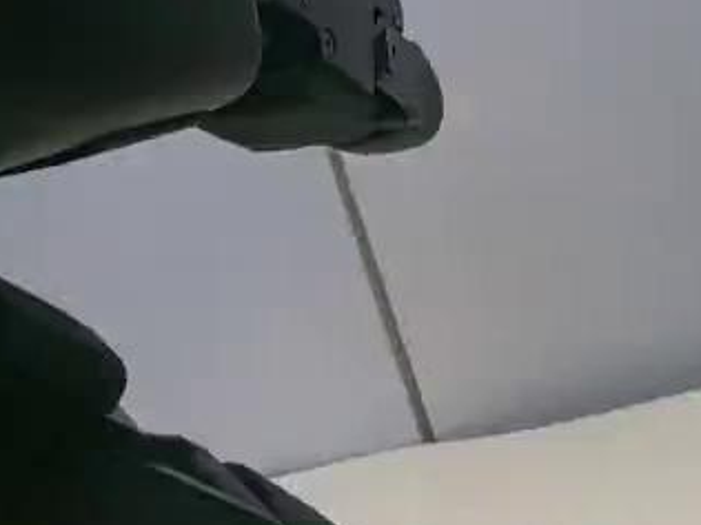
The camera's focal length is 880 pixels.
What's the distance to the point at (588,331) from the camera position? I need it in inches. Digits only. 22
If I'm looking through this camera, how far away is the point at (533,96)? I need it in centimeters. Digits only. 54
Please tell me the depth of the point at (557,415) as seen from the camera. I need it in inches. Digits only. 23
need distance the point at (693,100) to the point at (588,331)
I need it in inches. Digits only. 6
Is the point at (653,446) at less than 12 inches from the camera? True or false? false
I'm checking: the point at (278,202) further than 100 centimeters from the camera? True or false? false
